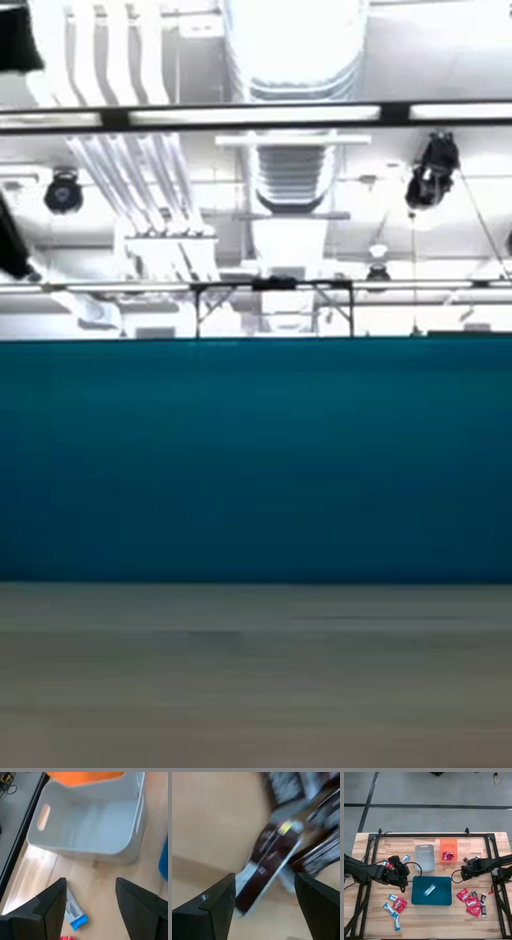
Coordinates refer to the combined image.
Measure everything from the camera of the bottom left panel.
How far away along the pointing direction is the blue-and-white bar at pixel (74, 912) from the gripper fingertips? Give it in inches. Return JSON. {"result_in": 4.6}
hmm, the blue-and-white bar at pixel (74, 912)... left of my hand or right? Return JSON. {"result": "left"}
